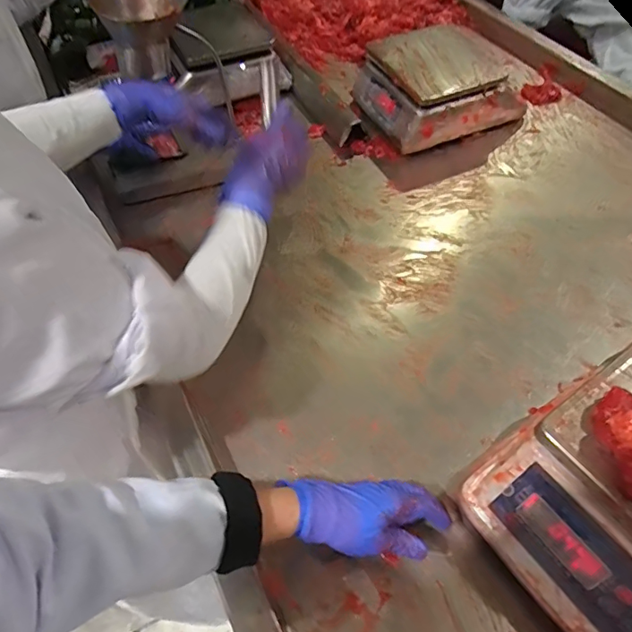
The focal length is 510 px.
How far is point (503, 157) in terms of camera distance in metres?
0.94

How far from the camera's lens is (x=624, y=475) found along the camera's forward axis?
0.42 m

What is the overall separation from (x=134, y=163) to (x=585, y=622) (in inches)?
36.41

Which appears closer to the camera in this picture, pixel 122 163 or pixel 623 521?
pixel 623 521

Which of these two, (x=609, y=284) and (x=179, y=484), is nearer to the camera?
(x=179, y=484)

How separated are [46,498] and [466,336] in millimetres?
552

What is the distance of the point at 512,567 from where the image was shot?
0.50 metres

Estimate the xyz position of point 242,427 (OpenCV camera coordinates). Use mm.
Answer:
(-91, 138, 625)

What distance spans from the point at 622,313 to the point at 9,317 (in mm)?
760

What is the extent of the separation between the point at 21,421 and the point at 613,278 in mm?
794

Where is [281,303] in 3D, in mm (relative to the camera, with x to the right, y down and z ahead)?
(-51, -19, 743)

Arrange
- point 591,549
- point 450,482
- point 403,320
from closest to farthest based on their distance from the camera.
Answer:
1. point 591,549
2. point 450,482
3. point 403,320

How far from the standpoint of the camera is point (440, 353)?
697 millimetres

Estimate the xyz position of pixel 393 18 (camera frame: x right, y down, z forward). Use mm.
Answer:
(176, -678, 1151)

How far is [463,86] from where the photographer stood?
88.9 cm

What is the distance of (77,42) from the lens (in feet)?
3.72

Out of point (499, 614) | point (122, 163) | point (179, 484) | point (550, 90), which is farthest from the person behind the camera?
point (550, 90)

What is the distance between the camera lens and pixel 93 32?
1123 millimetres

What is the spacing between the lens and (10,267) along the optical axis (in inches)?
13.27

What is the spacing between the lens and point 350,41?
116.9 centimetres

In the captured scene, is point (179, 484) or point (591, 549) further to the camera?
point (591, 549)

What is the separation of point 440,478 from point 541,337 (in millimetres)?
268

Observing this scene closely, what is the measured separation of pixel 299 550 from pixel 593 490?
29.6 centimetres
